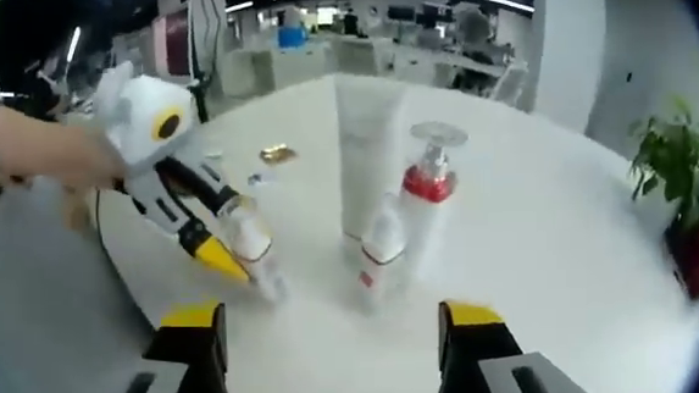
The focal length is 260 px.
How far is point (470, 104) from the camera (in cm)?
83.2
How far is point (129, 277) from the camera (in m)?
0.26
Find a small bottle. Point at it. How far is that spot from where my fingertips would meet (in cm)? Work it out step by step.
Where the fingertips would meet: at (353, 297), depth ~ 12.8 cm
Small bottle: at (381, 269), depth ~ 19.0 cm
Ahead = object depth - fingertip depth = 19.0 - 12.8 = 6.2 cm
Right of the fingertips ~ 2.6 cm
Down from the fingertips ~ 0.4 cm
Distance = sqrt(ahead**2 + right**2 + down**2) = sqrt(6.2**2 + 2.6**2 + 0.4**2) = 6.7 cm
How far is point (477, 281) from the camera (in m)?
0.25
